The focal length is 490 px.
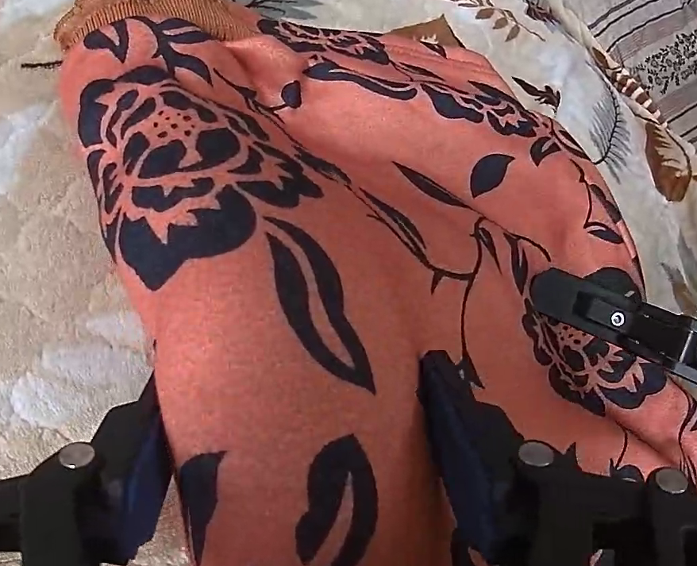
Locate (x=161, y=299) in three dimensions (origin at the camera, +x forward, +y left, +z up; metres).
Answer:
(0.098, 0.040, -0.004)

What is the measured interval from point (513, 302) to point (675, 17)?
2.009 feet

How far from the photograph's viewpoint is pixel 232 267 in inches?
3.77

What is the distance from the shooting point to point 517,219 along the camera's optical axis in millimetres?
189

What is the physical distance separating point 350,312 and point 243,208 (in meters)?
0.032

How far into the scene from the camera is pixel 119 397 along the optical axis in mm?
129

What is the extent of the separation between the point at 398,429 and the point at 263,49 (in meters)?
0.140

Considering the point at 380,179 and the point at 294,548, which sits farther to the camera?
the point at 380,179

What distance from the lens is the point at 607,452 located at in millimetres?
148

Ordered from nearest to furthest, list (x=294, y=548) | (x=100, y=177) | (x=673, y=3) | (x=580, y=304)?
1. (x=294, y=548)
2. (x=100, y=177)
3. (x=580, y=304)
4. (x=673, y=3)

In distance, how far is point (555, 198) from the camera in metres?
0.192

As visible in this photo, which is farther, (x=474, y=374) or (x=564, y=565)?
(x=474, y=374)

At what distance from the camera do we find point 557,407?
0.489 ft

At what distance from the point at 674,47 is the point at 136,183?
670 mm

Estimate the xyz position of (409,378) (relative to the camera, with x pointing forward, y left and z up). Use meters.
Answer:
(0.105, -0.013, -0.021)

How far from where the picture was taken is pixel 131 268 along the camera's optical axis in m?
0.104

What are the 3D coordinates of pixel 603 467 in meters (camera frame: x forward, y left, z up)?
(0.143, -0.089, -0.065)

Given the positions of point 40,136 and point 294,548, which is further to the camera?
point 40,136

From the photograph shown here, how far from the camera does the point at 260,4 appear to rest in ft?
0.808

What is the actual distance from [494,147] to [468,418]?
0.136 meters

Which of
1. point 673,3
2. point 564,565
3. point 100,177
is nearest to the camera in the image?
point 564,565

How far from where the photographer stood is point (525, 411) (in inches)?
5.46

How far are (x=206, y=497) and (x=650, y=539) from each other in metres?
0.079
